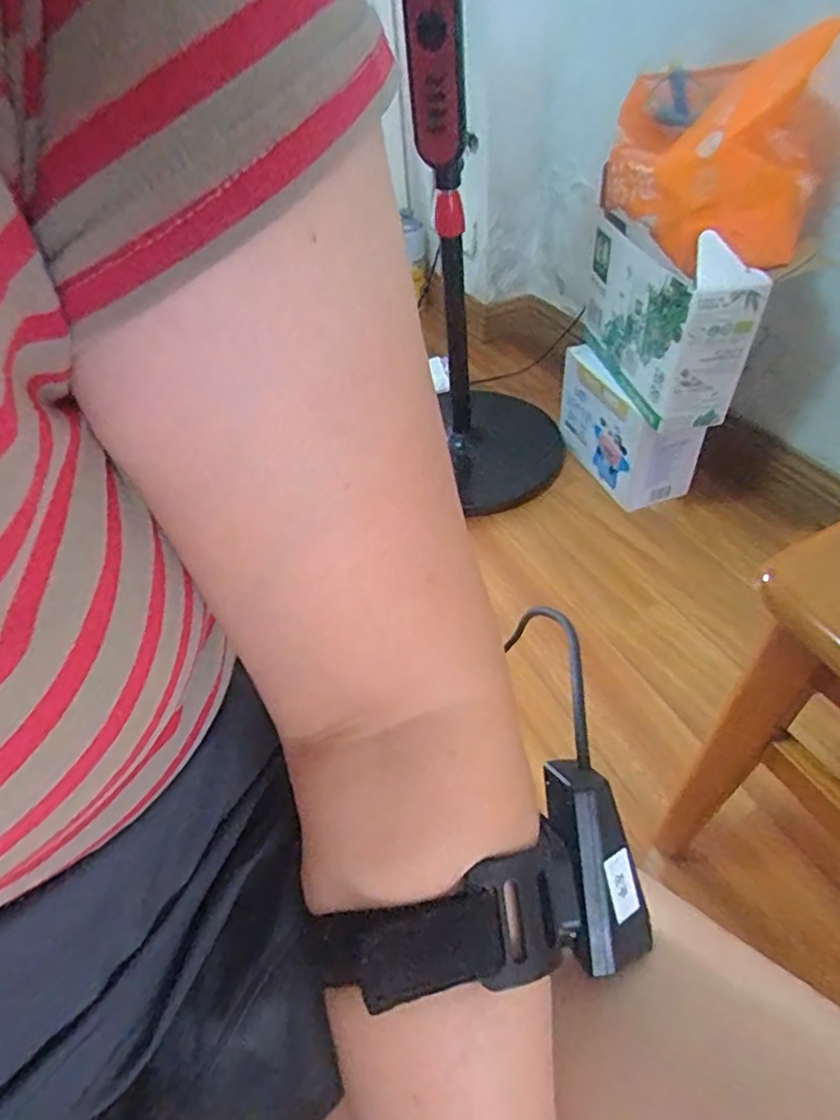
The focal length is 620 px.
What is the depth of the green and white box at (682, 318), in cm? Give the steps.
Endpoints: (706, 230), (668, 428)
Physical size ≈ 31.1 cm
Size in the image = √((706 - 668)² + (428 - 230)²) = 202 px
Depth = focal length · physical size / size in the image = 620 · 31.1 / 202 = 95.5 cm
